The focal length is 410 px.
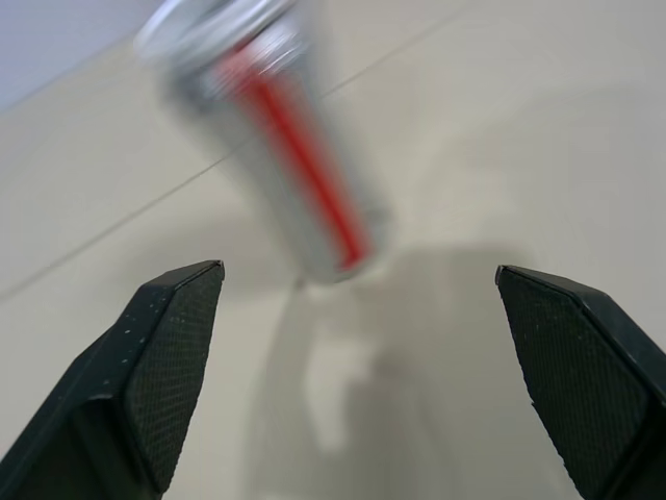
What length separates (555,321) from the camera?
0.076 m

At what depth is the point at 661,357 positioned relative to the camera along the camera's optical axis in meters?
0.061

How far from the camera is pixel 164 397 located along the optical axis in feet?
0.221

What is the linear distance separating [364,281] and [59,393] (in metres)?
0.129

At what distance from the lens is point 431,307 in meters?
0.157

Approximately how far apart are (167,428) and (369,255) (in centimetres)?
12.6

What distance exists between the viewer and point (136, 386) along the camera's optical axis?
60mm

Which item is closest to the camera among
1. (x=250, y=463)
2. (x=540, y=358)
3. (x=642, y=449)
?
(x=642, y=449)

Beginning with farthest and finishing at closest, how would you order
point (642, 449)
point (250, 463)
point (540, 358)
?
point (250, 463)
point (540, 358)
point (642, 449)

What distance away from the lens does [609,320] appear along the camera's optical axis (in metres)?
0.067

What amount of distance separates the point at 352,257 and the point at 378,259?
15 millimetres

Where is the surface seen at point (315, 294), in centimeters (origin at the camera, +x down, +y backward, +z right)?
(1.9, -18.1, -0.7)

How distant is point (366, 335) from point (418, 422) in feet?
0.130

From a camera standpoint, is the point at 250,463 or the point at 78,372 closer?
the point at 78,372

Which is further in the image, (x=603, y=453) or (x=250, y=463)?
(x=250, y=463)

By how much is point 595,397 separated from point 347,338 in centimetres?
10.5

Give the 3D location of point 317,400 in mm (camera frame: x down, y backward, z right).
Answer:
(55, -152, -5)

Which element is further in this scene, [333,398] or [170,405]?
[333,398]

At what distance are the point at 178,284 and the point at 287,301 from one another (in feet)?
0.358

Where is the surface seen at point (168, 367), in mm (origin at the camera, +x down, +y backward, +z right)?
(19, -68, -28)

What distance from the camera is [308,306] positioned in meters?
0.178

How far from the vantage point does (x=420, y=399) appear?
0.446 feet

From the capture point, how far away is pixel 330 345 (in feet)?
0.538
